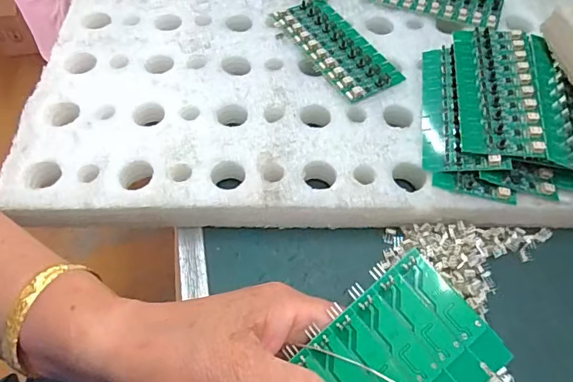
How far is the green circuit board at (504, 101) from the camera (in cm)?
37.1
